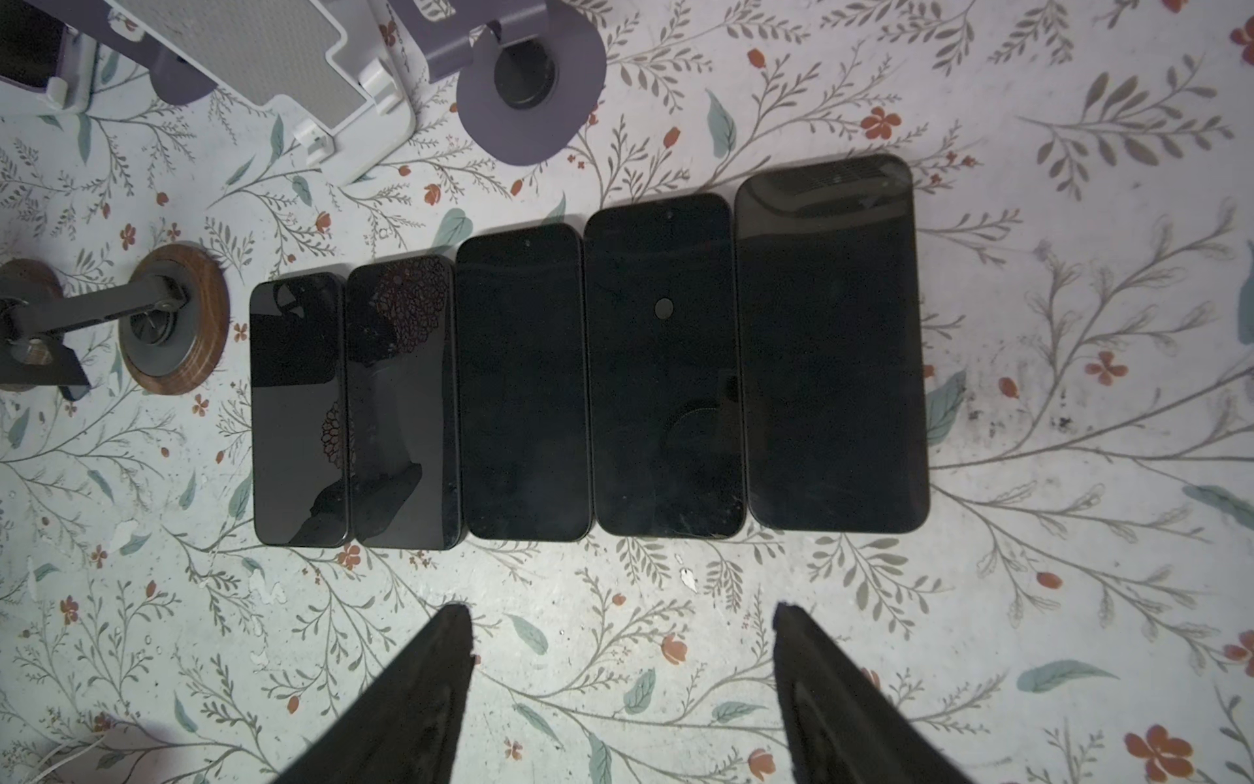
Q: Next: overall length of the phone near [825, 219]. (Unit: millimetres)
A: It measures roughly 147 mm.
